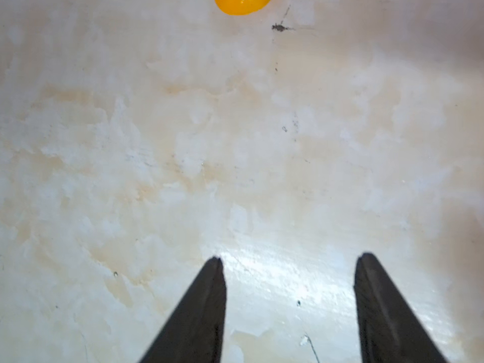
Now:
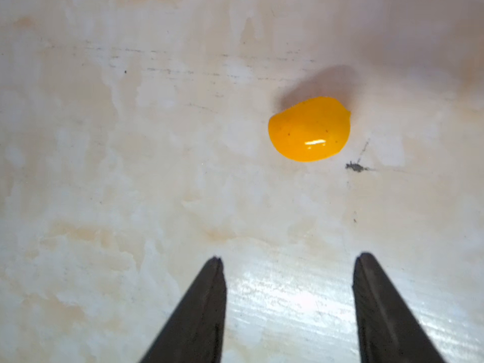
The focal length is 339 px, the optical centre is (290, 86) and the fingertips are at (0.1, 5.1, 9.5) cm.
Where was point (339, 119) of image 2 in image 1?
out of view
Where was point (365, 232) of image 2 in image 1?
[283, 78]
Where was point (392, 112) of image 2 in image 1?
out of view
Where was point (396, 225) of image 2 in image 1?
[306, 70]
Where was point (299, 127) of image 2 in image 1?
out of view
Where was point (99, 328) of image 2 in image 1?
[74, 173]
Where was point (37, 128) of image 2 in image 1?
[35, 10]
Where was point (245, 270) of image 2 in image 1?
[192, 115]
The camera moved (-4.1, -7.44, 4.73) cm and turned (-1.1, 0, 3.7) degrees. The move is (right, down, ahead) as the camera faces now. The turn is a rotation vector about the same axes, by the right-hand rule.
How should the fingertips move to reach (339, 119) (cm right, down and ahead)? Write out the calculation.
In image 1: out of view, so can't triangulate
Depth: about 14.8 cm
Right of the camera = (x - centre x) * depth / focal length = (339 - 290) * 14.8 / 339 = 2.1 cm
Down from the camera = (y - centre y) * depth / focal length = (119 - 86) * 14.8 / 339 = 1.4 cm
Offset = (right, down, depth) - fingertips = (2.1, 1.4, 14.8) - (0.1, 5.1, 9.5) = (2.0, -3.7, 5.3) cm
If I closed now, would that point be between the fingertips? no
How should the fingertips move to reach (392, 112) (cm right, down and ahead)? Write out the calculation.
In image 1: out of view, so can't triangulate
Depth: about 15.8 cm
Right of the camera = (x - centre x) * depth / focal length = (392 - 290) * 15.8 / 339 = 4.8 cm
Down from the camera = (y - centre y) * depth / focal length = (112 - 86) * 15.8 / 339 = 1.2 cm
Offset = (right, down, depth) - fingertips = (4.8, 1.2, 15.8) - (0.1, 5.1, 9.5) = (4.7, -3.9, 6.3) cm
If I closed now, would that point be between the fingertips? no
